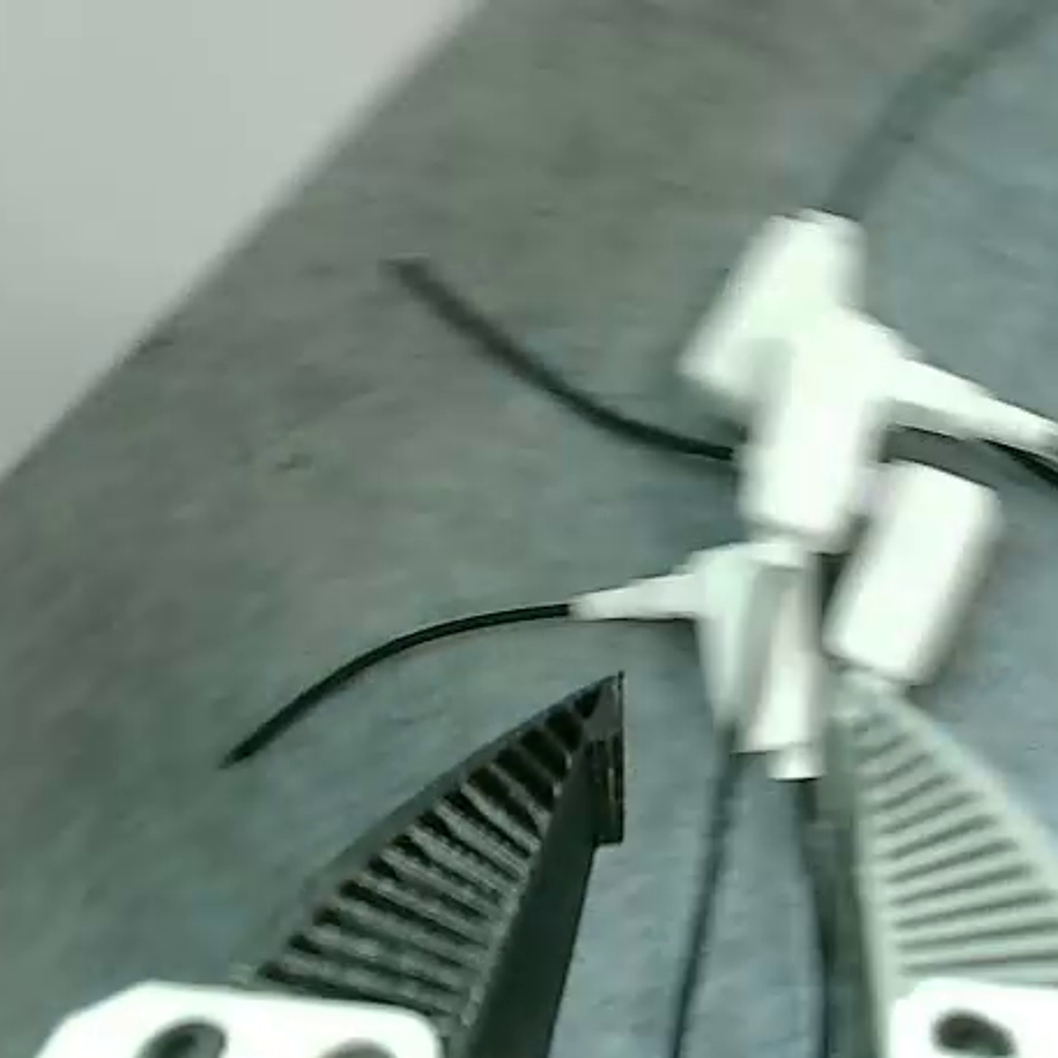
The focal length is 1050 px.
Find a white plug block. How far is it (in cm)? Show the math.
Location: (908, 584)
Opposite edges: (854, 553), (971, 596)
Size in the image = √((971 − 854)² + (596 − 553)²) = 125 px
Real size ≈ 3.0 cm
Distance = focal length × real size ÷ size in the image = 1050 × 3.0 ÷ 125 = 25.2 cm
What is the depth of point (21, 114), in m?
0.324
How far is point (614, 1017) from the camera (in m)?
0.268
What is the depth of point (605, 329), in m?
0.305
